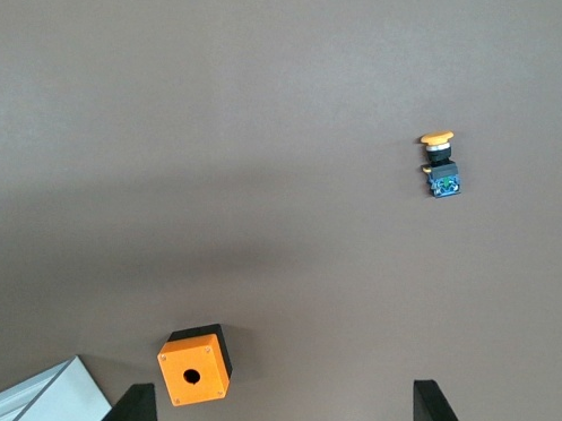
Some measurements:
From this vantage point, how far off is the orange box? I need it in millimetres. Roughly is fine. Answer in a sentence.
The orange box lies at roughly 556 millimetres from the camera.
Width across the orange box, please. I need it in millimetres. Roughly is fine. Answer in a sentence.
The physical width of the orange box comes out to 86 millimetres.
